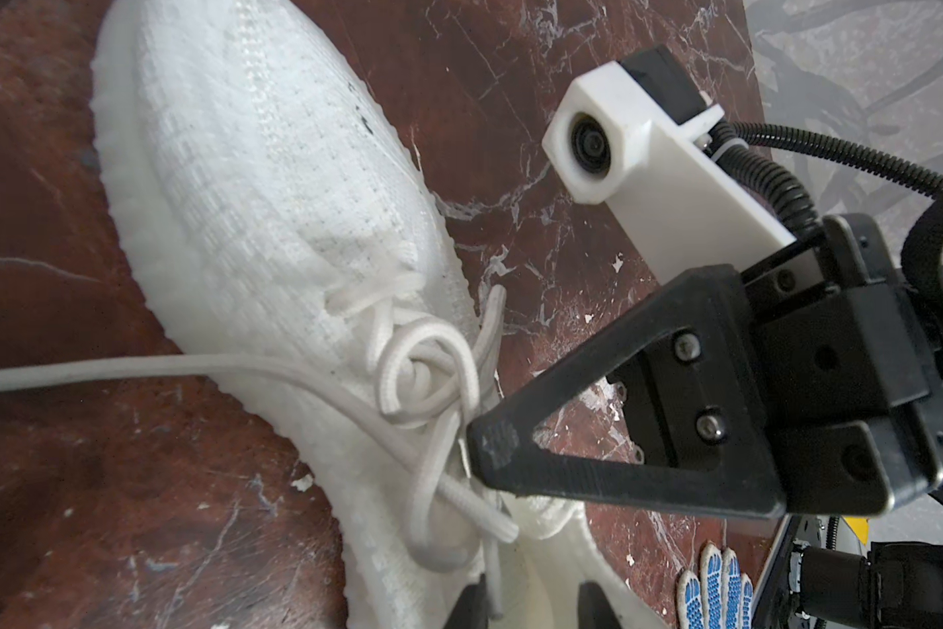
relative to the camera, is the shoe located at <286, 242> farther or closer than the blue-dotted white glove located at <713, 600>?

Closer.

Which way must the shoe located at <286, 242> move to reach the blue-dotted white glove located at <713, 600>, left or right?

Right.

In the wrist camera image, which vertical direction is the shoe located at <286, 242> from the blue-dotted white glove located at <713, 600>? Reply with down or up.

Up.

